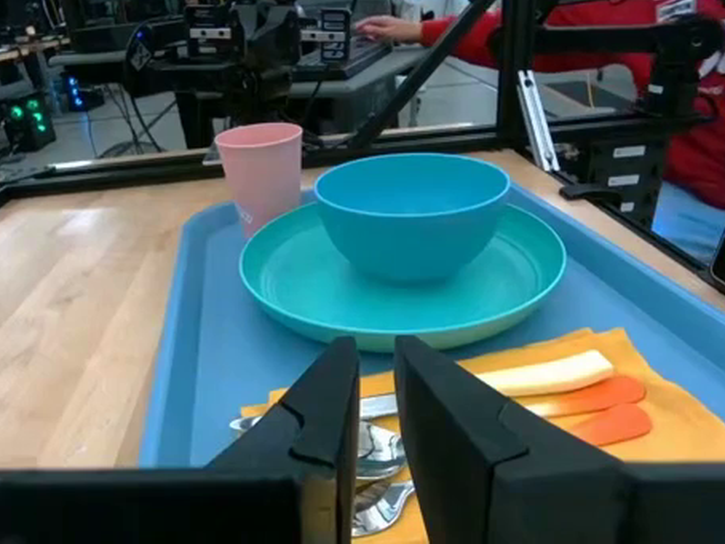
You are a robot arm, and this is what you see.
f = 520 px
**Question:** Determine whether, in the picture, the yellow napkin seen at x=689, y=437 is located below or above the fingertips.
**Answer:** Below.

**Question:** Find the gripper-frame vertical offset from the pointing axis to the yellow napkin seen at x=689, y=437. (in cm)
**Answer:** Down by 11 centimeters.

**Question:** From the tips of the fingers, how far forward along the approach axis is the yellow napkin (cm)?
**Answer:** Approximately 11 centimeters.

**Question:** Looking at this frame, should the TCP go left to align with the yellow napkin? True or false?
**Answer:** False.

